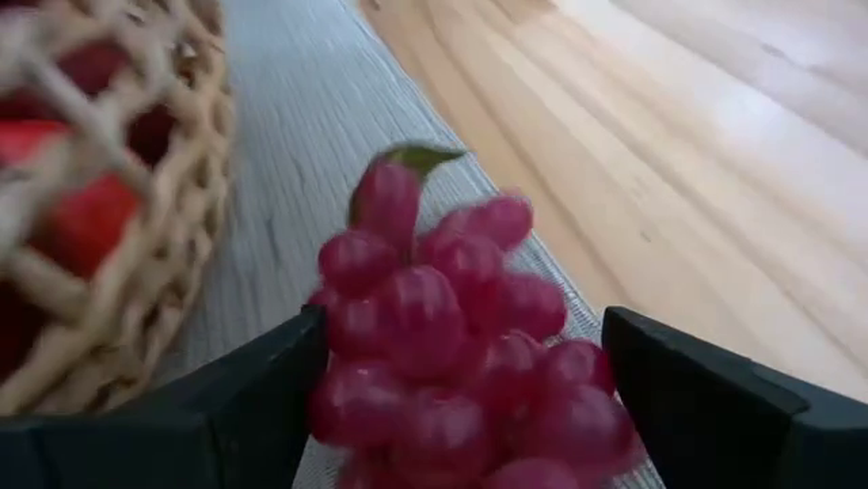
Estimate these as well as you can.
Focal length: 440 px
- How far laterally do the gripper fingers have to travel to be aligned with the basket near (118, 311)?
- Left 86 mm
